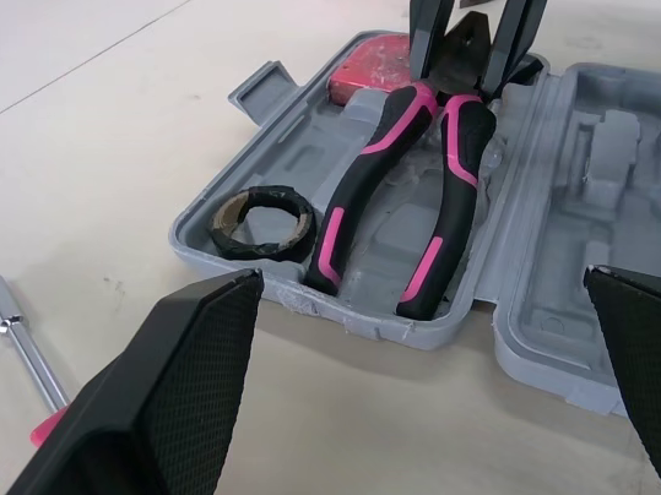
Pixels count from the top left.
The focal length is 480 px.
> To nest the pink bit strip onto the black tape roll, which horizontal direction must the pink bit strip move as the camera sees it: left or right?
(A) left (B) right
A
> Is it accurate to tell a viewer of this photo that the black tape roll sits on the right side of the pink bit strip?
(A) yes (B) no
B
